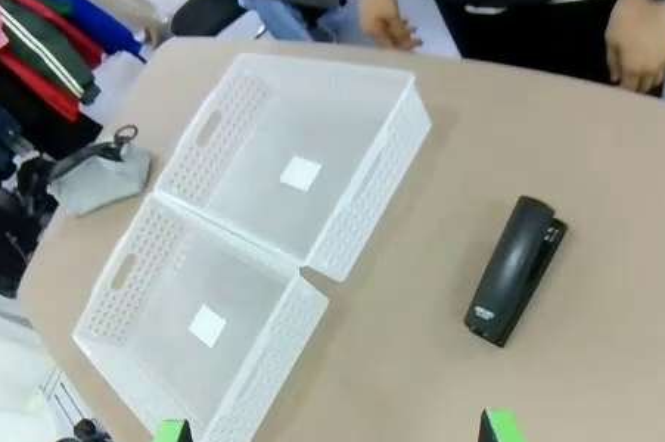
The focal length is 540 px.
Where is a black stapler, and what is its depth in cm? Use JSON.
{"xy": [531, 236], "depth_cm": 39.4}
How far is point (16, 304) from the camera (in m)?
2.23
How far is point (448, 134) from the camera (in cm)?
52.6
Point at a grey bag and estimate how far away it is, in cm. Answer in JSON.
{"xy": [106, 173], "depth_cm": 79.2}
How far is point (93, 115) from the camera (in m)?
2.24
